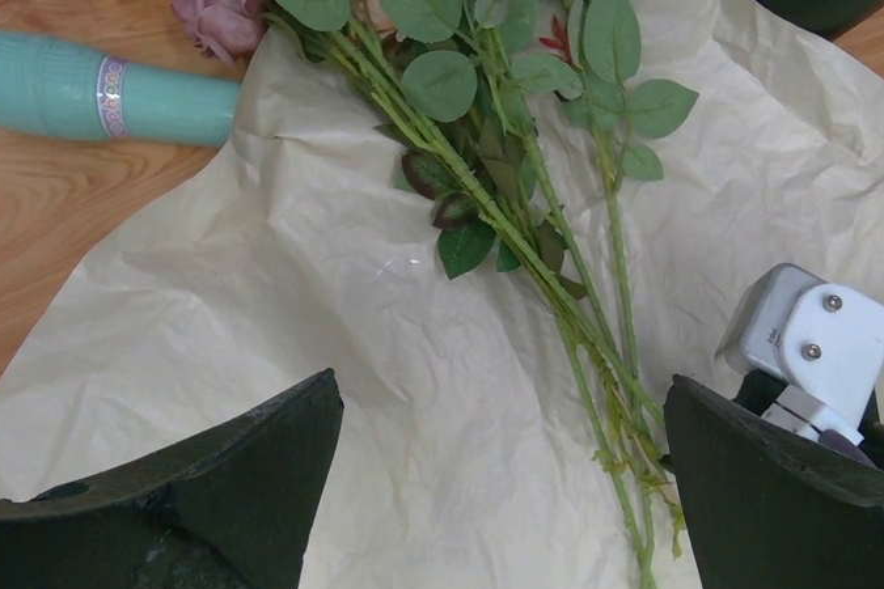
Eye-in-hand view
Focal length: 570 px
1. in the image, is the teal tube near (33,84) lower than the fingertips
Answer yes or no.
No.
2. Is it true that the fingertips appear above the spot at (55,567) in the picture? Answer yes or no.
Yes.
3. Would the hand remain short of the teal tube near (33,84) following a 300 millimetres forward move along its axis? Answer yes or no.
No
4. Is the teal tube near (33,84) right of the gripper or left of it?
Relative to my fingers, the teal tube near (33,84) is on my left.
